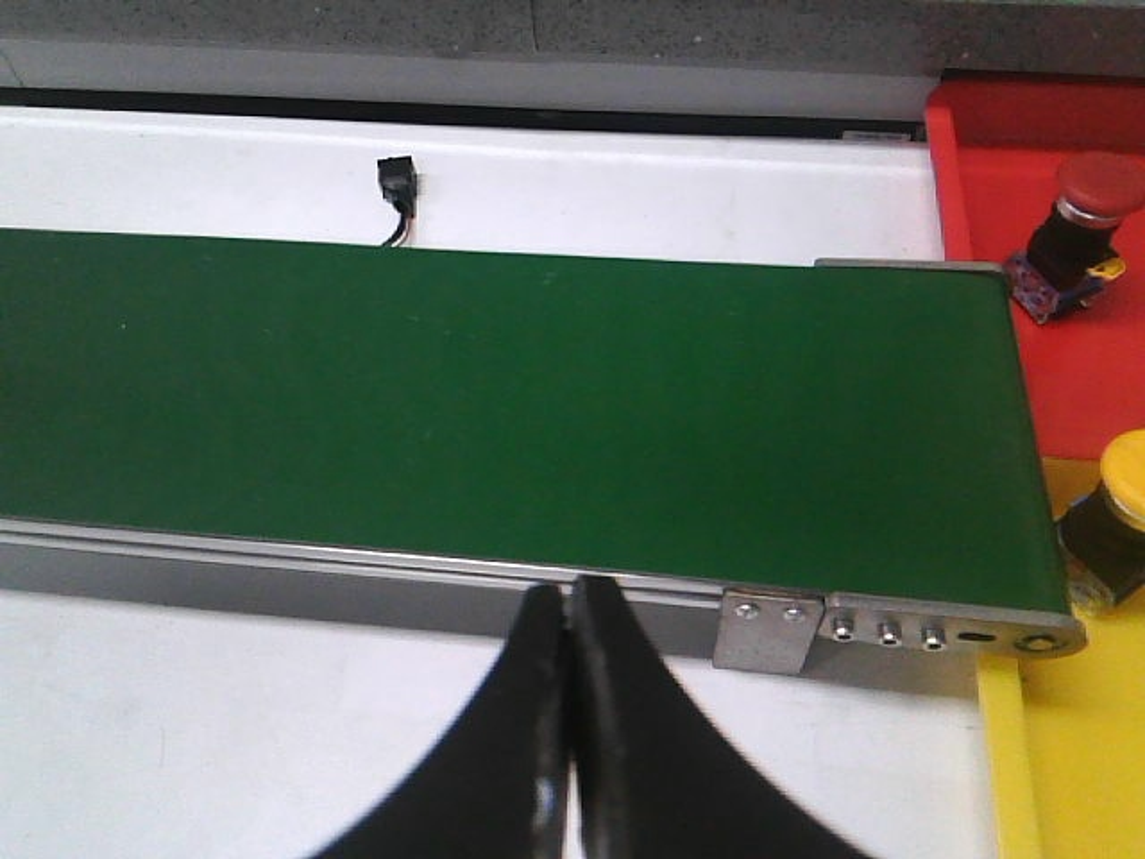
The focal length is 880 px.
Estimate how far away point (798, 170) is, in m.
0.511
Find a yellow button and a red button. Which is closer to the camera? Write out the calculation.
Yellow button: pixel (1124, 487), depth ≈ 29.9 cm
Red button: pixel (1083, 197), depth ≈ 37.7 cm
Compare the depths: 29.9 < 37.7
Closer to the camera: yellow button
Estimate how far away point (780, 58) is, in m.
0.478
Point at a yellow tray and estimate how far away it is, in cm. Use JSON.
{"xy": [1074, 770], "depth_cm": 31.4}
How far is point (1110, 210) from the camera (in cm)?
37.3
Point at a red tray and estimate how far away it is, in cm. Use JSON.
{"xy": [1002, 161], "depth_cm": 50.0}
